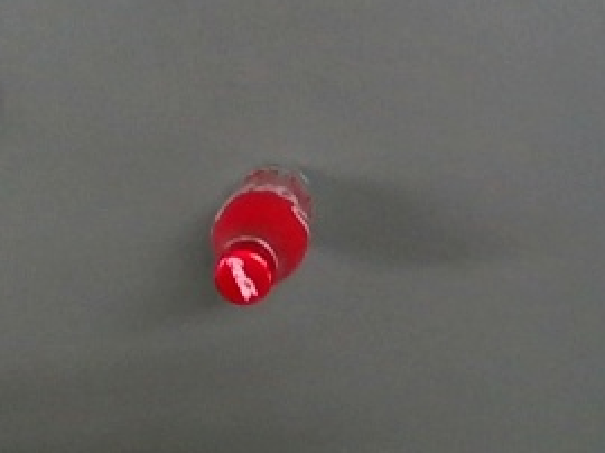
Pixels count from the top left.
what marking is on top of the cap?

White marking or glare streak

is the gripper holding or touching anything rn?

No gripper is visible in the frame, and nothing is seen being held or touched.

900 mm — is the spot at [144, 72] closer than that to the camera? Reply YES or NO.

YES

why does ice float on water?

Ice is less dense than liquid water because its molecules sit farther apart when frozen.

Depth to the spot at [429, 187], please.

582 mm

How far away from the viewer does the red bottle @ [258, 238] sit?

454 mm

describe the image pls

A bottle with a red cap and red upper part stands on a plain grey surface, seen from above, with soft shadows around it.

